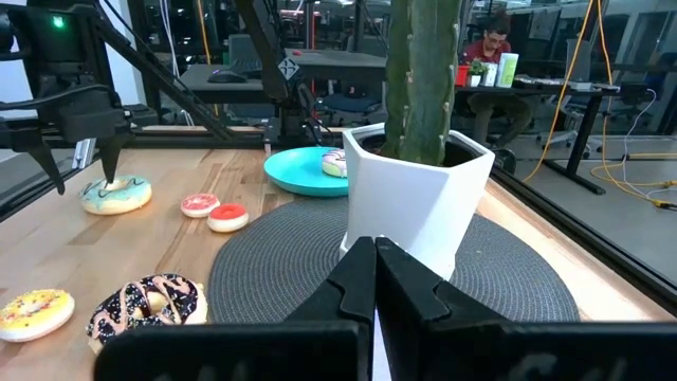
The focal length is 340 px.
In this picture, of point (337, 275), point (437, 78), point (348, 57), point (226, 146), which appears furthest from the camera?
point (348, 57)

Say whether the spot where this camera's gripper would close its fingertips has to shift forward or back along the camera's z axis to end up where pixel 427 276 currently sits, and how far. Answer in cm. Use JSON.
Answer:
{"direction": "back", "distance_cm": 3.3}

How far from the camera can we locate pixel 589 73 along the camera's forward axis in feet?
8.578

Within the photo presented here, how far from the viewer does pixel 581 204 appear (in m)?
2.256

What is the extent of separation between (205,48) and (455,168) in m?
3.117

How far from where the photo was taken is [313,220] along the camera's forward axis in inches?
18.46

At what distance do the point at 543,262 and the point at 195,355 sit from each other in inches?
17.48

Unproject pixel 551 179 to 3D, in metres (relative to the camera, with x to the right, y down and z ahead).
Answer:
(1.637, -0.097, 2.664)

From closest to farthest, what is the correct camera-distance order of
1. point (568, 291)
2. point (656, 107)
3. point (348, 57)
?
point (568, 291), point (348, 57), point (656, 107)

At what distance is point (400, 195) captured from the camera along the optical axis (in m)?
0.297

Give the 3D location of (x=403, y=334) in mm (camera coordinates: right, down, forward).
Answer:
(13, 30, 72)

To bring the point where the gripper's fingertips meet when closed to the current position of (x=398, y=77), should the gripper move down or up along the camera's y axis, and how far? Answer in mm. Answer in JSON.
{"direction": "up", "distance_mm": 113}

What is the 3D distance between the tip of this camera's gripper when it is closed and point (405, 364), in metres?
0.042

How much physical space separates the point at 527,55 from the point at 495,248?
3.335 meters

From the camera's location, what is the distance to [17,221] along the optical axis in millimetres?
433

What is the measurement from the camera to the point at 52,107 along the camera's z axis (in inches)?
13.81

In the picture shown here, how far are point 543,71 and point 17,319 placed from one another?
3189mm

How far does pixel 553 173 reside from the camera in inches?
109.80

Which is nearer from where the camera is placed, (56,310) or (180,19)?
(56,310)

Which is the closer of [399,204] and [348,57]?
[399,204]

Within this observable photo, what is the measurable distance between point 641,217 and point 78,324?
2767 millimetres

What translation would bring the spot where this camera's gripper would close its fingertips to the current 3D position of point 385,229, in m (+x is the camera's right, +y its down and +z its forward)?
(0.031, 0.017, 0.215)

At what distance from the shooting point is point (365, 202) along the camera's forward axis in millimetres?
322

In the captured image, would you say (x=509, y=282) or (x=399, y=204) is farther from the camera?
(x=509, y=282)

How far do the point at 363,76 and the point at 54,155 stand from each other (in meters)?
0.863

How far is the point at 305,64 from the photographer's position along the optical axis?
1114 mm

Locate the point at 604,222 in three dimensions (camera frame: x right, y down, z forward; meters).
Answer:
(1.570, 0.185, 2.035)
